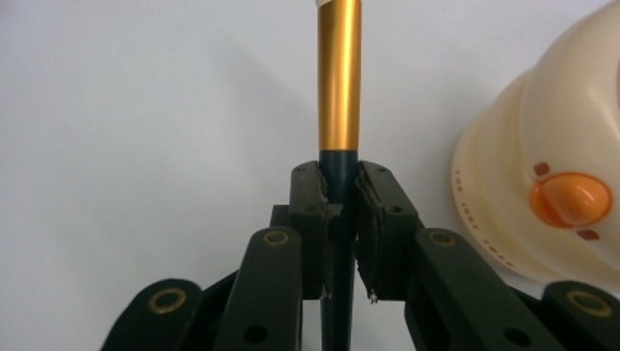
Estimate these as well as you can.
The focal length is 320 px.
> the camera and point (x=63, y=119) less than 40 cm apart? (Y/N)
Y
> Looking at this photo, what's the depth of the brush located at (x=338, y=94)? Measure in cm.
Around 9.4 cm
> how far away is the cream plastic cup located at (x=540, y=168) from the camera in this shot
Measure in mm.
Around 101 mm
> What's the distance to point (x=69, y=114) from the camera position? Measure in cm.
Around 21.3 cm
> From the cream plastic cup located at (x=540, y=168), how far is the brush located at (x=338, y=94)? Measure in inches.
Around 2.7 in
